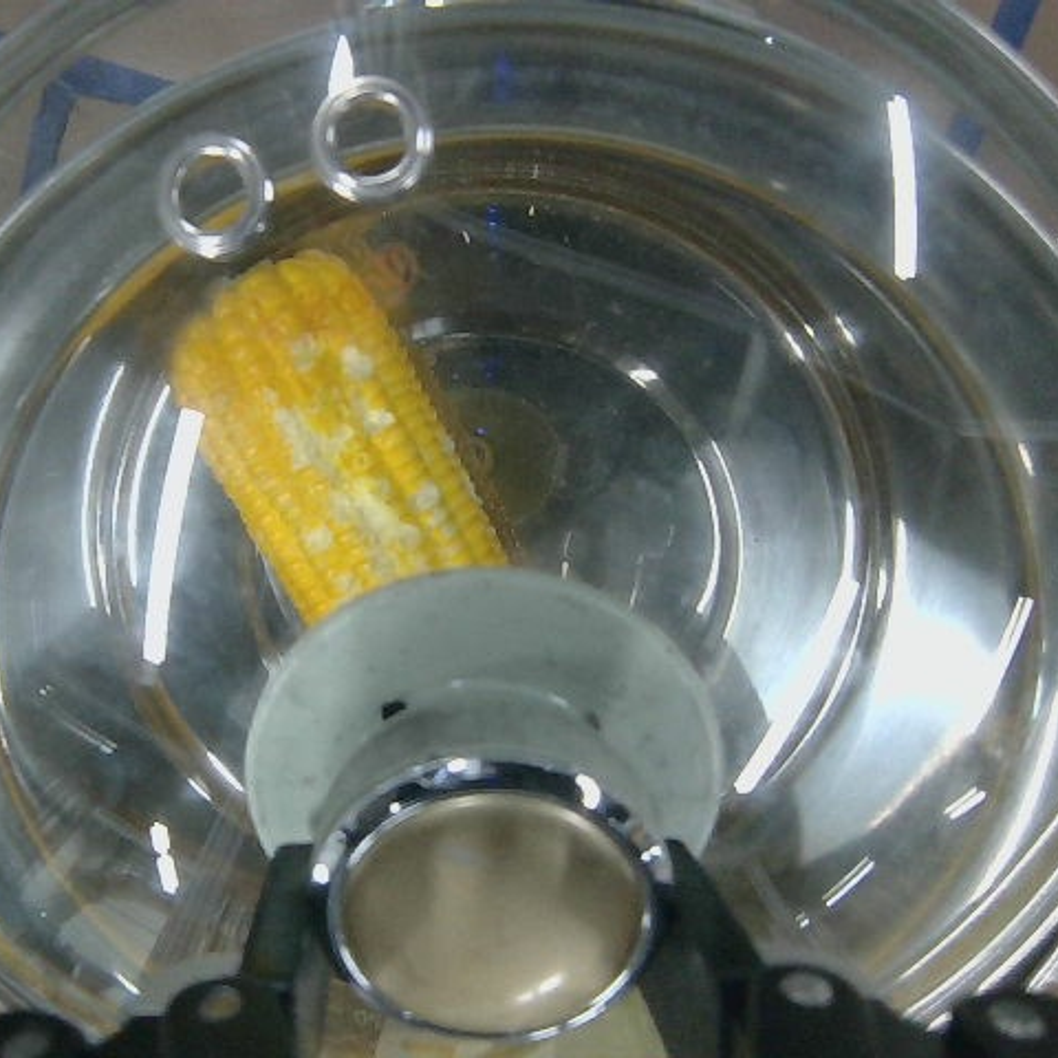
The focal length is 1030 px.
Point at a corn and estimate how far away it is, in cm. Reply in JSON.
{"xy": [336, 474], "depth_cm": 21.1}
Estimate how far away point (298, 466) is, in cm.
21.0
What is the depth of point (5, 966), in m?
0.20
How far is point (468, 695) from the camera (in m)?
0.14
